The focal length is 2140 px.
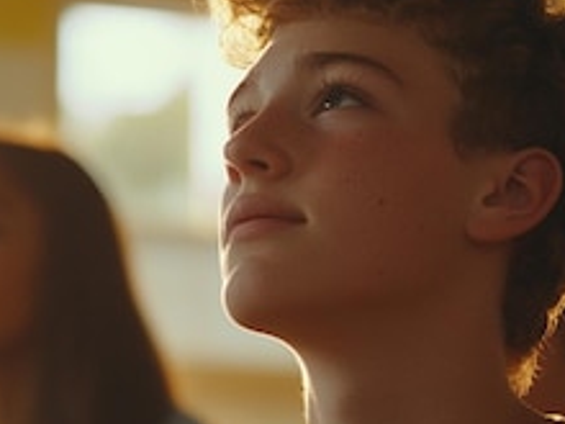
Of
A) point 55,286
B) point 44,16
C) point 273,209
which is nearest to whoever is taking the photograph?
point 273,209

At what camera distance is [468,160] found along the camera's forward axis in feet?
4.28

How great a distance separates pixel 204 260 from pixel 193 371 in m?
0.31

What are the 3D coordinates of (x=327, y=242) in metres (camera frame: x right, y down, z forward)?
(0.03, 0.02, 1.23)

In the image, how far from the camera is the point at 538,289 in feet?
4.49

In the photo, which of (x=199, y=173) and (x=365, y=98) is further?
(x=199, y=173)

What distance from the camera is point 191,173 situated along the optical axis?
577 centimetres

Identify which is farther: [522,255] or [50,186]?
[50,186]

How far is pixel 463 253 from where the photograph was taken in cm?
130

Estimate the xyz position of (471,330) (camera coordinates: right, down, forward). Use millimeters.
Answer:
(112, 70, 1286)

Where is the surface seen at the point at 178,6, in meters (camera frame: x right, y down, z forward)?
(-0.28, -0.55, 5.76)

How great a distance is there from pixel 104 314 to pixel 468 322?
121 cm

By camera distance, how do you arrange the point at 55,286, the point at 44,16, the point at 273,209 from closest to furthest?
the point at 273,209
the point at 55,286
the point at 44,16

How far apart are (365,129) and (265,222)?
8 cm

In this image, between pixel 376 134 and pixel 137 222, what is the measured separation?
14.4 feet

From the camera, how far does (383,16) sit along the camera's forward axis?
1.32 m

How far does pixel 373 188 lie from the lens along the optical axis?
1250mm

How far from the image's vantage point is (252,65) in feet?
4.45

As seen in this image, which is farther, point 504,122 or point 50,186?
point 50,186

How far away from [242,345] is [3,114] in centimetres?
91

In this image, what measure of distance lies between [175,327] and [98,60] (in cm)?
74

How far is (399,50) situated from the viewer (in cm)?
131

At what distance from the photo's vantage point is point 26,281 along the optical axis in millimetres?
2420
